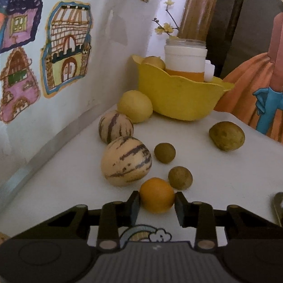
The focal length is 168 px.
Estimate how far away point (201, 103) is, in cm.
28.4
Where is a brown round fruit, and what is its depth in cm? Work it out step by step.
Pixel: (180, 178)
Edge pixels: (168, 178), (192, 178)
Span in the image = 192 − 168 = 24 px
Actual span ≈ 2.8 cm
Depth = focal length × actual span / span in the image = 168 × 2.8 / 24 = 19.6 cm
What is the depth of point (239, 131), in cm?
26.2
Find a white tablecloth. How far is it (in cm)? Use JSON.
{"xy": [235, 175], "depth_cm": 24.1}
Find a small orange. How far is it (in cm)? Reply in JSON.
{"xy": [157, 194], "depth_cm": 14.6}
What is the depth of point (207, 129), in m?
0.337
